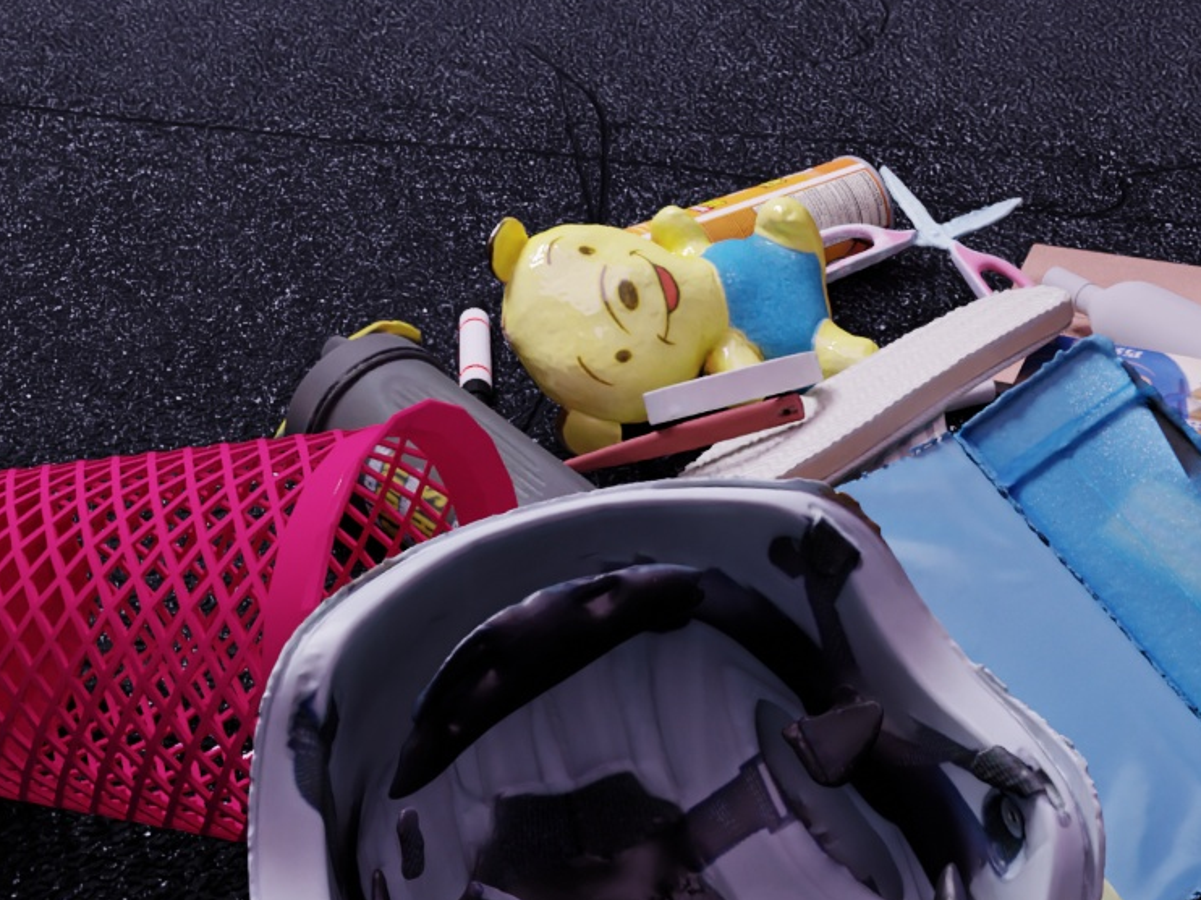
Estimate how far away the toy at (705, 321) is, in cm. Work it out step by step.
Edges: (506, 341), (822, 240)
Physical size ≈ 19.6 cm
Size in the image = √((822 - 506)² + (341 - 240)²) = 332 px
Focal length ≈ 1490 px
Depth = focal length × physical size / size in the image = 1490 × 19.6 / 332 = 88.0 cm
